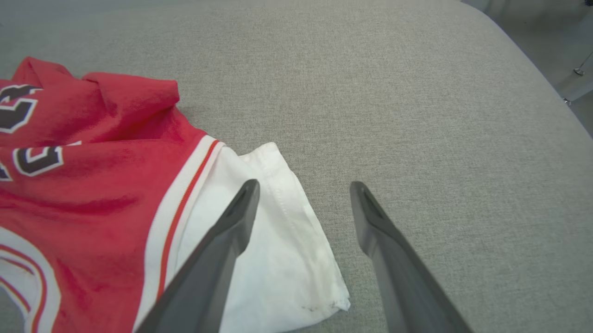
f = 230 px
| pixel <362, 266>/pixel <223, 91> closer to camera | pixel <362, 266> |
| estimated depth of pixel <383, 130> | 192 millimeters |
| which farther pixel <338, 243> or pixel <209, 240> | pixel <338, 243> |
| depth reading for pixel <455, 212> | 163 millimeters |
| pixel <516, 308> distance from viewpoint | 136 millimeters |
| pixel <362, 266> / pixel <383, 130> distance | 110 millimeters |
